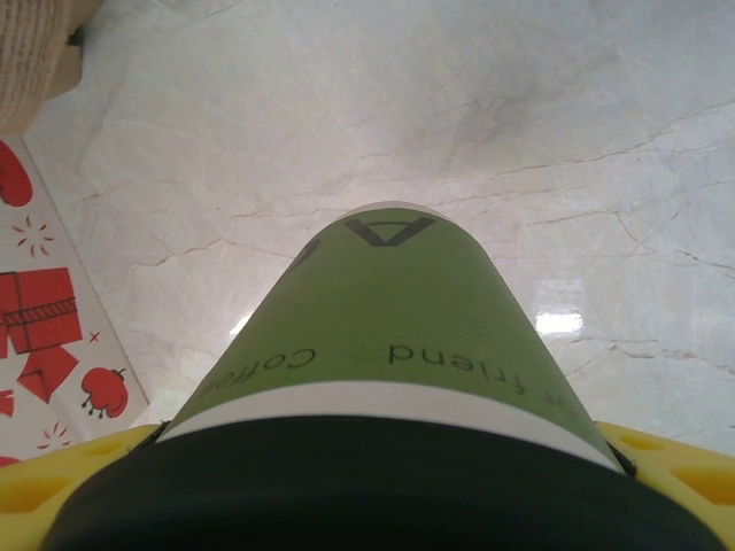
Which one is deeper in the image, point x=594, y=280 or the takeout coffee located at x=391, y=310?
point x=594, y=280
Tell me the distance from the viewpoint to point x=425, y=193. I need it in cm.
roughly 22.0 centimeters
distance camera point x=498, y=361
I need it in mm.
roughly 66 millimeters
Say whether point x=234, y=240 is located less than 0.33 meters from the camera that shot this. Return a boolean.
true
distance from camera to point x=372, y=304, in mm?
roughly 75 millimeters
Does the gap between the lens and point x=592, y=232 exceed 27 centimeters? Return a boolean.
false
